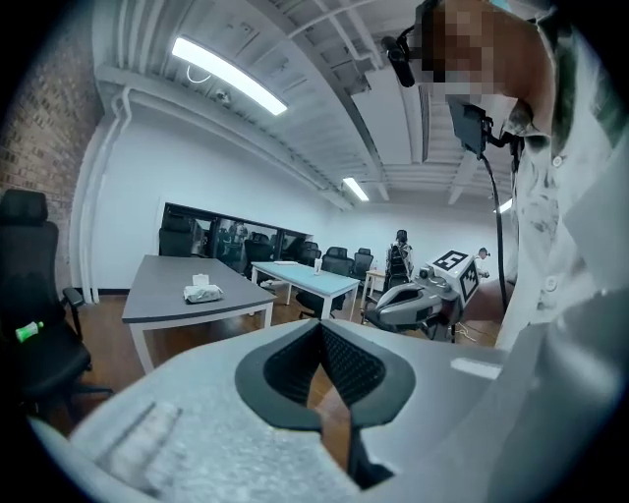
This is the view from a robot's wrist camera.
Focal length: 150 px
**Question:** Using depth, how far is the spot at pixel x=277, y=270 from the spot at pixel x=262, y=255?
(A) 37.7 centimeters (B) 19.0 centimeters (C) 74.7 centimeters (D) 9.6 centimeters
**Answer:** (C)

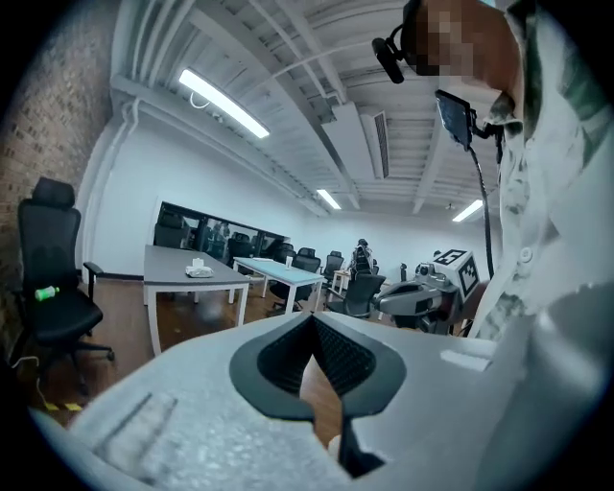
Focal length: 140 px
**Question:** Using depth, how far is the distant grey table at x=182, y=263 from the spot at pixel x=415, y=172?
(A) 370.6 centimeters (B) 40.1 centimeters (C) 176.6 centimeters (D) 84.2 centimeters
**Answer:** (A)

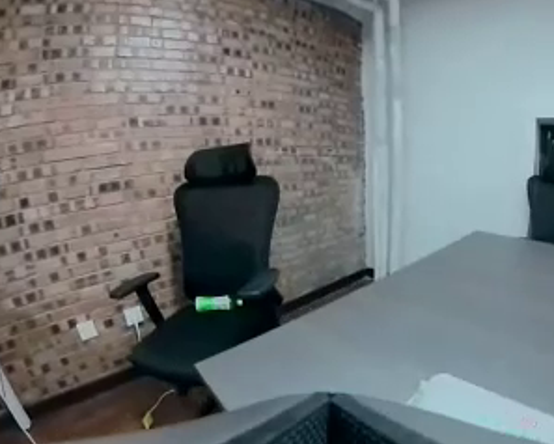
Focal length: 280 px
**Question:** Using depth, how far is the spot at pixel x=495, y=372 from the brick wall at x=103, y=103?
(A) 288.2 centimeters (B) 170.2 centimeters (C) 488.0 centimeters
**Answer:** (B)

